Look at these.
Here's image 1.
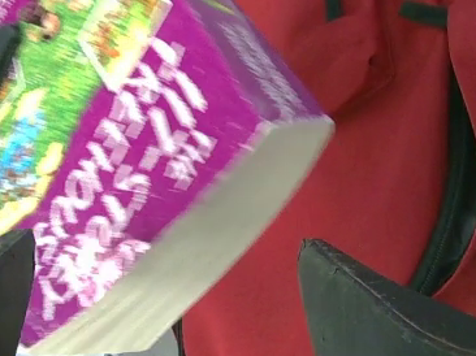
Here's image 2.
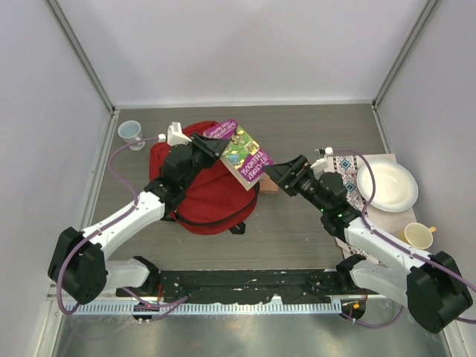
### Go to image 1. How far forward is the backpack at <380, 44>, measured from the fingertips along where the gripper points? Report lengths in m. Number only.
0.168

